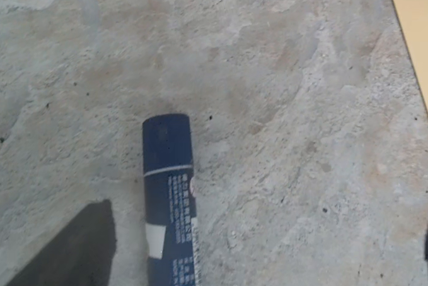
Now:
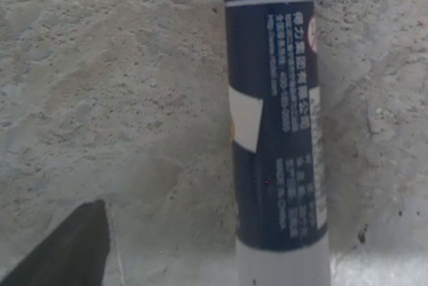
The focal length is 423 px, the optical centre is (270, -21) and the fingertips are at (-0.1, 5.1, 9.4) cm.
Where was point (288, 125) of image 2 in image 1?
[179, 239]
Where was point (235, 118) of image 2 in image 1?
[149, 242]
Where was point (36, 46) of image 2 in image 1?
[15, 219]
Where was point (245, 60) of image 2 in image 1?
[155, 206]
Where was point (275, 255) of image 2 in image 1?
out of view
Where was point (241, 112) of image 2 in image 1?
[153, 236]
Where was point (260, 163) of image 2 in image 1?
[163, 264]
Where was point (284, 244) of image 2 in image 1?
out of view
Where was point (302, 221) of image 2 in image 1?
out of view
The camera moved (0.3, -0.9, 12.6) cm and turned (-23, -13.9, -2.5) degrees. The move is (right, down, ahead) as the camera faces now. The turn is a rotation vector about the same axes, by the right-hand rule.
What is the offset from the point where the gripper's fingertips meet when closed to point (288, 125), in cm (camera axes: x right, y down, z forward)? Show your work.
Same point in image 1: (179, 239)
Lens distortion: small, but non-square pixels can throw off triangulation
Depth: about 10.9 cm
Right of the camera: about 0.5 cm
Down from the camera: about 3.5 cm
Offset = (right, down, depth) - fingertips = (0.5, 3.5, 10.9) - (-0.1, 5.1, 9.4) = (0.6, -1.6, 1.5) cm
Is that point where the fingertips would close? no
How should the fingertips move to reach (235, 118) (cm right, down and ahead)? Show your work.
Same point in image 1: (149, 242)
Lens distortion: small, but non-square pixels can throw off triangulation
Depth: about 11.3 cm
Right of the camera: about -0.9 cm
Down from the camera: about 3.5 cm
Offset = (right, down, depth) - fingertips = (-0.9, 3.5, 11.3) - (-0.1, 5.1, 9.4) = (-0.8, -1.6, 1.9) cm
Is that point where the fingertips would close? no
